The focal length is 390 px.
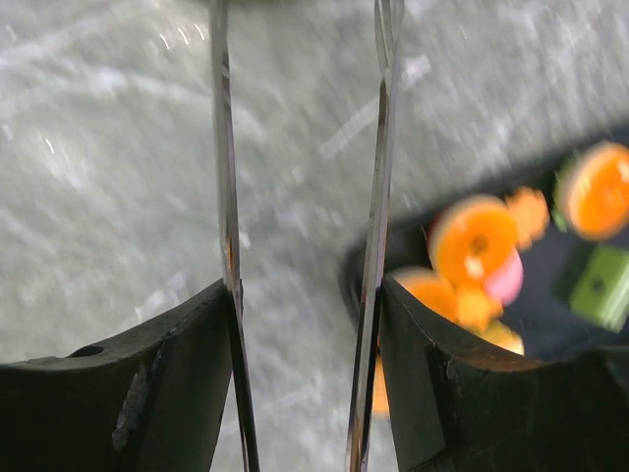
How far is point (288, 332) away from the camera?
292 mm

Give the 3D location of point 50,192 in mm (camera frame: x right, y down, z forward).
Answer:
(-157, -24, 221)

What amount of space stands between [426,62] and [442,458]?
9.89 inches

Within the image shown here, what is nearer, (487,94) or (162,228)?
(162,228)

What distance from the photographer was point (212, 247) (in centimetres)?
25.7

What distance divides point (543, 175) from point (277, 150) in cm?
21.7

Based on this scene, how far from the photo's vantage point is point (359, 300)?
0.985 feet

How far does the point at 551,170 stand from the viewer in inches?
12.25

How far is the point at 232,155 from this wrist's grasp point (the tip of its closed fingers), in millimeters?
127

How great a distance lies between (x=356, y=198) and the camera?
0.276m

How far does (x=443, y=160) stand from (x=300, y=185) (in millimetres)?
110

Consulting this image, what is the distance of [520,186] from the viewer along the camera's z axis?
307mm

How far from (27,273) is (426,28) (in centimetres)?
29.5

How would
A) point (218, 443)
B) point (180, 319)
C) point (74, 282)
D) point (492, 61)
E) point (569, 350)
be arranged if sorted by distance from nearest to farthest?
point (180, 319) → point (74, 282) → point (492, 61) → point (218, 443) → point (569, 350)

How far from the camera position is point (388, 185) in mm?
274

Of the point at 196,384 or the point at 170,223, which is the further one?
the point at 170,223

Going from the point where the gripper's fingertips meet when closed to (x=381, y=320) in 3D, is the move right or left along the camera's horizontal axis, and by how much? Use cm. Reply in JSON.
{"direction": "right", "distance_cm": 2.6}

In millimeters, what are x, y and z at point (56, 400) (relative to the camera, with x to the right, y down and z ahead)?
(-34, 21, 49)

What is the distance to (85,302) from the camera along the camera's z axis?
244mm

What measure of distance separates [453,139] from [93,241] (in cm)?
25.3

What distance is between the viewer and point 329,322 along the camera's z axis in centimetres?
29.9

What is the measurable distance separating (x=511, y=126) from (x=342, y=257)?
0.164 m

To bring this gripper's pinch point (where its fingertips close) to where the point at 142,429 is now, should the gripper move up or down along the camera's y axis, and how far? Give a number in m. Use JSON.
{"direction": "down", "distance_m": 0.017}

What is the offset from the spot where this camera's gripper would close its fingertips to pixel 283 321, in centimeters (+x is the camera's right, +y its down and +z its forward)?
(-2.3, 4.6, 13.9)

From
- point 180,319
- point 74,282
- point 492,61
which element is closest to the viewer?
point 180,319

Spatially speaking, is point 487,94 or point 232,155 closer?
point 232,155

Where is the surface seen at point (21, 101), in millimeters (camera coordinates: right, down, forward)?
(-161, -71, 205)
